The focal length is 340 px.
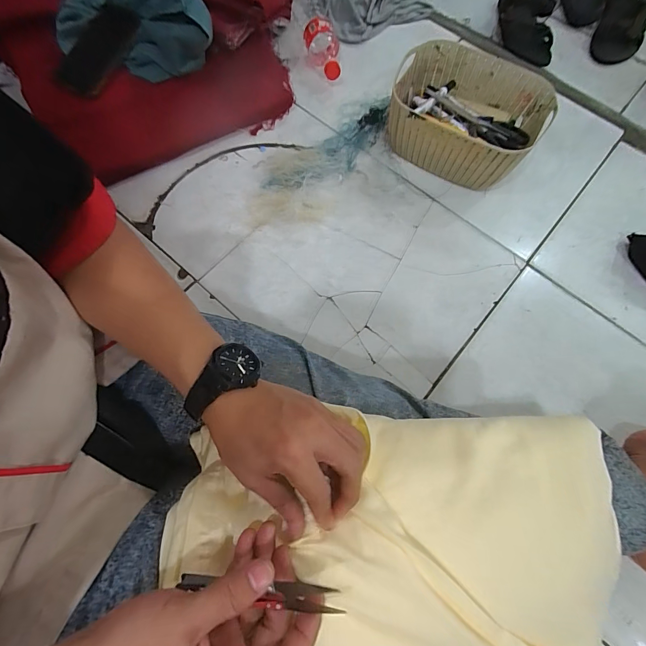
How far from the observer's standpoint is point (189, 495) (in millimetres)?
296

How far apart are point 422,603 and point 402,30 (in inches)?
40.36

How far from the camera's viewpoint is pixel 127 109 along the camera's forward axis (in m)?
0.58

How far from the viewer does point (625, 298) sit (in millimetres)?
572

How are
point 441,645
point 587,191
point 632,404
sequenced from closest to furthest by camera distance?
point 441,645 < point 632,404 < point 587,191

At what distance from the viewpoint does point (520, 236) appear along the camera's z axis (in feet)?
1.97

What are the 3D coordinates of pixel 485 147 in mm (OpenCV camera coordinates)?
(249, -269, 524)

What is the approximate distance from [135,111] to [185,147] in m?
0.09

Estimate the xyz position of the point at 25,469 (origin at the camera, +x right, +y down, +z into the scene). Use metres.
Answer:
(-0.193, 0.095, 0.221)

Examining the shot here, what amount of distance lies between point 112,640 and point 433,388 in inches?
17.67

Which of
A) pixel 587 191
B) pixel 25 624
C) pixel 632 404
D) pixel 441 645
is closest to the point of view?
pixel 441 645

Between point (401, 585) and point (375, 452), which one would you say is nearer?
point (401, 585)

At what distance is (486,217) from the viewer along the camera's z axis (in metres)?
0.61

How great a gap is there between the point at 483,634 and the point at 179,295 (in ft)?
1.17

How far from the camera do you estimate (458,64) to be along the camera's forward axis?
619 millimetres

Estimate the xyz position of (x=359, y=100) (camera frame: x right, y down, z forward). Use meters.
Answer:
(0.076, -0.457, 0.699)

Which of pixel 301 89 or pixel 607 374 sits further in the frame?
pixel 301 89

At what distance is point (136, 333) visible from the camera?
29.2 centimetres

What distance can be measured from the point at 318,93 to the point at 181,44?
0.922 ft

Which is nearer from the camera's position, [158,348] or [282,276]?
[158,348]

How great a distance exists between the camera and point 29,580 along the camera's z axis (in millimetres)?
265

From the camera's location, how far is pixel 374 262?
1.948 feet

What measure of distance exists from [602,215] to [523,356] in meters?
0.33
